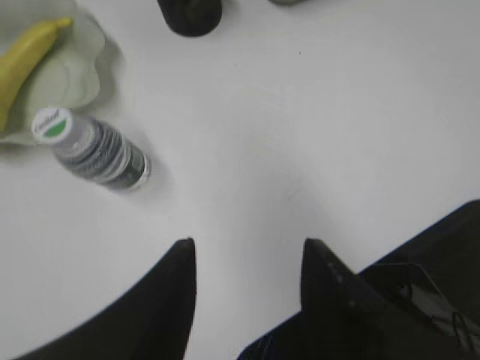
**Quick one: depth of the bottle @ (x=97, y=154)? Reply in plain English.**
The camera is 30.7 centimeters from the bottle @ (x=97, y=154).

**What's the lateral misalignment of the bottle @ (x=97, y=154) relative to the jaws? Reply in plain English.**
12.2 centimeters to the left or so.

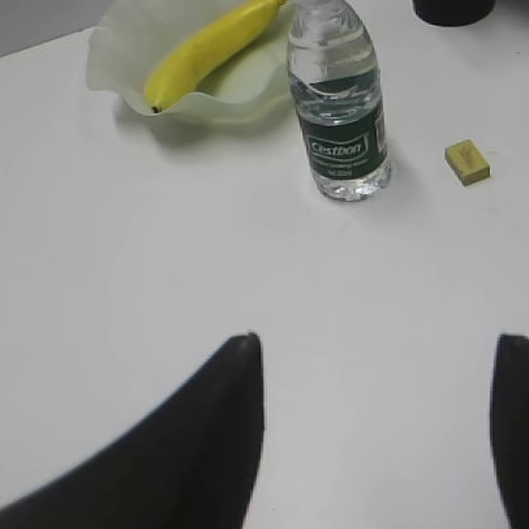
**Quick one: depth of the yellowish eraser @ (x=465, y=159)? Reply in plain English.**
The camera is 46.4 centimeters from the yellowish eraser @ (x=465, y=159).

**What's the lateral misalignment of the bottle @ (x=331, y=59) relative to the jaws? Reply in plain English.**
2.1 centimeters to the left or so.

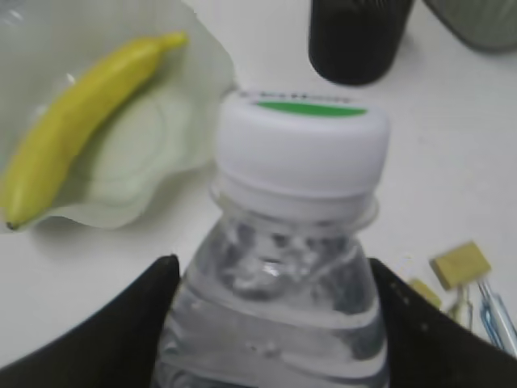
**Quick one: depth of the yellowish eraser @ (x=462, y=266)? Reply in plain English.**
The camera is 26.5 centimeters from the yellowish eraser @ (x=462, y=266).

**What's the lateral misalignment of the yellowish eraser @ (x=462, y=266) relative to the jaws? Reply in plain English.**
13.1 centimeters to the right or so.

